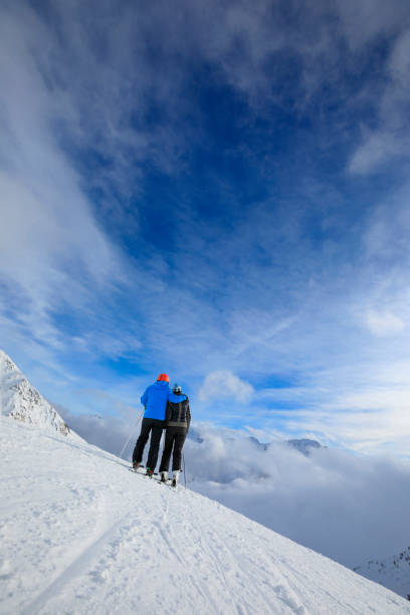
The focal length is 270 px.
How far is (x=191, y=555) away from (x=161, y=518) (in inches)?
49.2

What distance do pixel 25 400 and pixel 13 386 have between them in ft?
4.91

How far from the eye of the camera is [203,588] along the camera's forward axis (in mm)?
2557

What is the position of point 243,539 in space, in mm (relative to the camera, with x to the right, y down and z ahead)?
(695, 4163, 4816)

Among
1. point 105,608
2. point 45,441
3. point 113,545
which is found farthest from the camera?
point 45,441

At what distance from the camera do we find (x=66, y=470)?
16.8ft

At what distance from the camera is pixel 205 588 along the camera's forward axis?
8.45 feet

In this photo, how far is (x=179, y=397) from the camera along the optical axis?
8.84 m

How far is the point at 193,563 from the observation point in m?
3.04

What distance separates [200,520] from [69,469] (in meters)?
2.72

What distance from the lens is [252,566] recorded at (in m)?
3.61

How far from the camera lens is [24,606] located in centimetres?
159

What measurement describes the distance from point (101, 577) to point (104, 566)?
0.21 metres

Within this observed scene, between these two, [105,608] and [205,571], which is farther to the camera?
[205,571]

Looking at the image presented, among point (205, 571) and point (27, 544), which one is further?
point (205, 571)

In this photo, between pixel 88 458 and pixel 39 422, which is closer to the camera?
pixel 88 458

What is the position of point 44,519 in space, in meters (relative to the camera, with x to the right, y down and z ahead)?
(-1.65, 2.17, 2.75)

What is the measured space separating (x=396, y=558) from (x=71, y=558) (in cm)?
10527

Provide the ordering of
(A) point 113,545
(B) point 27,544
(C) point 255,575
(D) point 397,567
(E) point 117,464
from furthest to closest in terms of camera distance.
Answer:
(D) point 397,567, (E) point 117,464, (C) point 255,575, (A) point 113,545, (B) point 27,544

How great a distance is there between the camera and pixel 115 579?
219 centimetres

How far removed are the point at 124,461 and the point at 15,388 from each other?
51.1 feet

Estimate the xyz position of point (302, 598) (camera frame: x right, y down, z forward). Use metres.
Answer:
(1.15, 3.42, 3.15)

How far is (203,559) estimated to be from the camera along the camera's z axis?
10.7 feet
